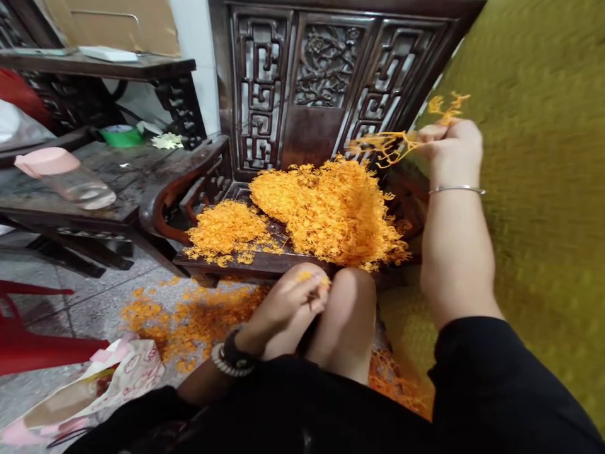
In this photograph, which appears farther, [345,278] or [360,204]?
[360,204]

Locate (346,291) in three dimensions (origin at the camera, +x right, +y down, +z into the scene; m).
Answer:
(0.088, 0.175, 0.429)

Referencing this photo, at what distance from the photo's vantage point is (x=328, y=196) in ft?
1.881

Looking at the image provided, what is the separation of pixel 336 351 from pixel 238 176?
78.3cm

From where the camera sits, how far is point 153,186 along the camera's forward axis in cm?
34.6

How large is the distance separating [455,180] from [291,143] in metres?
0.559

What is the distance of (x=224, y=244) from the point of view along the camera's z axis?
1.684 ft

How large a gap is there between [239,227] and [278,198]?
0.543 feet

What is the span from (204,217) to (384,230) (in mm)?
458

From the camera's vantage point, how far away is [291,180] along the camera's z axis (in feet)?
2.108

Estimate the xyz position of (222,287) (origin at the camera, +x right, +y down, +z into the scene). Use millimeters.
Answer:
(-325, 326, 782)

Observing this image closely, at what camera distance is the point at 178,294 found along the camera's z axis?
729mm

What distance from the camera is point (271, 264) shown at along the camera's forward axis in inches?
20.94

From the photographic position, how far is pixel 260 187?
0.616 meters

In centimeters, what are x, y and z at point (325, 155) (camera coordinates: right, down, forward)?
(7.9, -33.5, 70.7)

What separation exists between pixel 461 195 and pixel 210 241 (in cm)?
50.0

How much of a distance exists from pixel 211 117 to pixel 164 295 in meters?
0.890

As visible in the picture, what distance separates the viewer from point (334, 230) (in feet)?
1.709

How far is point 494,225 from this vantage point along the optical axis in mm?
406
